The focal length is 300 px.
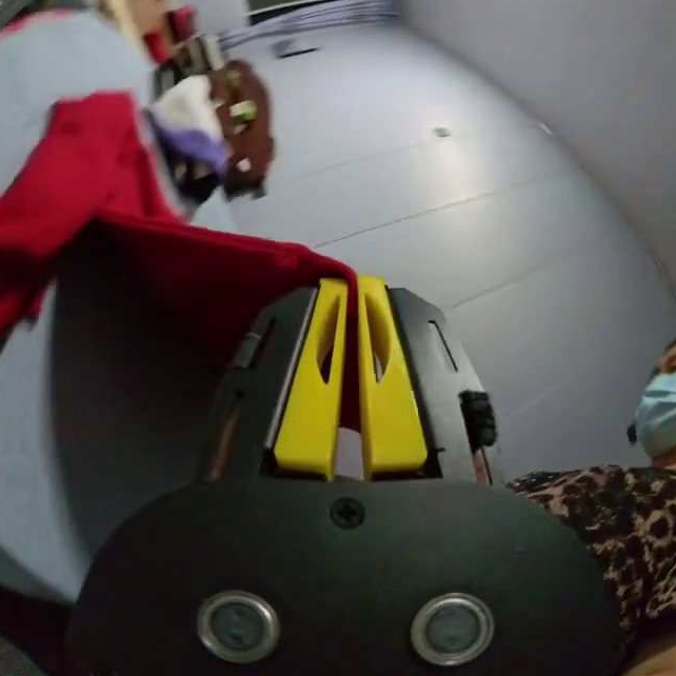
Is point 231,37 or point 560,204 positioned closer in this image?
point 560,204

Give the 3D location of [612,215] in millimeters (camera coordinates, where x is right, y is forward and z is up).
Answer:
(2128, 1546, 839)

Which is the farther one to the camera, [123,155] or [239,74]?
[239,74]

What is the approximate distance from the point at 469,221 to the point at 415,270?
510mm

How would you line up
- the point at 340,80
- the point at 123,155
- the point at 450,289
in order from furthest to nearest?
1. the point at 340,80
2. the point at 450,289
3. the point at 123,155

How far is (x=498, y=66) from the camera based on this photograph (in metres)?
1.87

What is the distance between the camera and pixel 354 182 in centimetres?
174.2

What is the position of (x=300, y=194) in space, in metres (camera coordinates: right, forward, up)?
(-0.247, 1.734, 0.907)

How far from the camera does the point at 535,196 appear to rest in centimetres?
163.7

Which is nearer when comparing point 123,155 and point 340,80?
point 123,155

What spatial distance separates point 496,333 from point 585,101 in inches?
83.75

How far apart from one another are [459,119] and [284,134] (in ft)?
4.86

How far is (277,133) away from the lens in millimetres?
1928

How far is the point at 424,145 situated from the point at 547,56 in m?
1.54

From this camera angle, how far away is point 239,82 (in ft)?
6.86

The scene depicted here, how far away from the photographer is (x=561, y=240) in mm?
1519

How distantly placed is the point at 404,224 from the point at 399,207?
0.441ft

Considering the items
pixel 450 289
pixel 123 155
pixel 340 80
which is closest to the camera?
pixel 123 155

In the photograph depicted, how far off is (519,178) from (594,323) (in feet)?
3.79

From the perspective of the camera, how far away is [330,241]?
64.08 inches

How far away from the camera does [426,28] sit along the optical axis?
7.620 feet

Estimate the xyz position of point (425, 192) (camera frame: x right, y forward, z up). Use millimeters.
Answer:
(569, 1693, 921)

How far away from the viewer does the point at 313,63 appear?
7.431 feet
